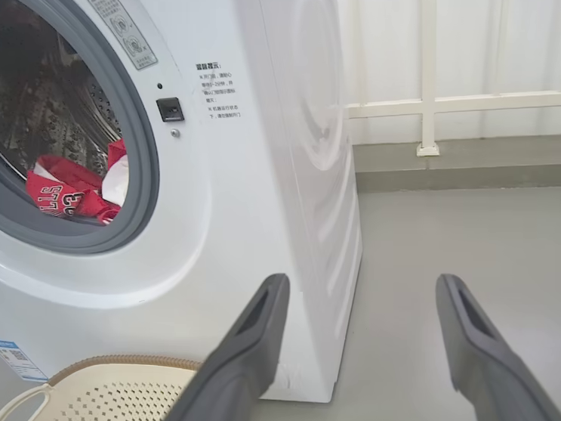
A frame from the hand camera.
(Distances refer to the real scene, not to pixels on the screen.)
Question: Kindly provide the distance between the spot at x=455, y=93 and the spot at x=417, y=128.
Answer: 17.4 cm

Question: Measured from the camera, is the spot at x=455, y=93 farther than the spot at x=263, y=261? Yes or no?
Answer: Yes

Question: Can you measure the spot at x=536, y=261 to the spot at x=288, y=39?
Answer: 72.9 cm

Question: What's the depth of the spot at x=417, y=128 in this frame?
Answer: 131.4 cm

